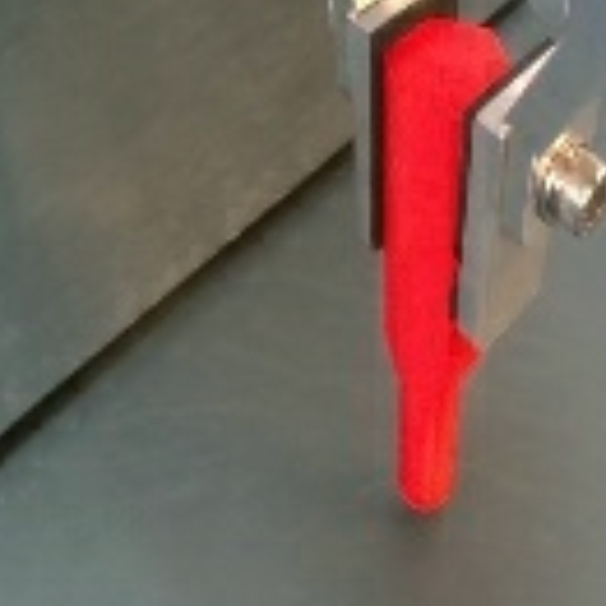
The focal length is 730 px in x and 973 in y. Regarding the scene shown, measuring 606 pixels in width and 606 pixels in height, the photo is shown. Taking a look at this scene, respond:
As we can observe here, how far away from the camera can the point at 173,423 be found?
0.225 meters

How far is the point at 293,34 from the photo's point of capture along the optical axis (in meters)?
0.273

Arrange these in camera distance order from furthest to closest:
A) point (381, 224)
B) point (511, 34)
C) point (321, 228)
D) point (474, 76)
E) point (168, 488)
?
point (511, 34)
point (321, 228)
point (168, 488)
point (381, 224)
point (474, 76)

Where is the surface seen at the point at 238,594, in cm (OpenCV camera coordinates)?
(-1.7, 5.8, 19.2)

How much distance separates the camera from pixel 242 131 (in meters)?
0.260

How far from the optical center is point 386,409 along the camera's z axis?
22.0cm

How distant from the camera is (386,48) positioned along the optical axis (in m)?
0.130

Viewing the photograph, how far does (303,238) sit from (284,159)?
22 mm

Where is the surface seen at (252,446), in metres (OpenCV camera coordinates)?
(-0.015, 0.032, 0.218)

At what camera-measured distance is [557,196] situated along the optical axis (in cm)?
10.7

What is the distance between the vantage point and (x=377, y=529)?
0.649ft

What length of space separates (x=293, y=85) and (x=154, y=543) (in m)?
0.134

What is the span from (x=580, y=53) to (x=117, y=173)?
0.172 m

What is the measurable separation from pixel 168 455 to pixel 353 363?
0.060 meters

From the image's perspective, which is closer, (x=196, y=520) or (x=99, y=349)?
(x=196, y=520)

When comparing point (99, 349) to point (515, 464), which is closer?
point (515, 464)

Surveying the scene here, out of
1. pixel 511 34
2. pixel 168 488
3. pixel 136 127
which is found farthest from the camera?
pixel 511 34

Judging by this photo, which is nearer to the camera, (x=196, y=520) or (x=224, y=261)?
(x=196, y=520)

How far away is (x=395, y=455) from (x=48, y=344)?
0.347 feet

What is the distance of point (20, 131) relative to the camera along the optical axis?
228 mm

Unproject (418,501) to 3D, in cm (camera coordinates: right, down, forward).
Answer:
(3.0, 3.9, 18.6)

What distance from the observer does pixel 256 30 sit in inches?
10.46
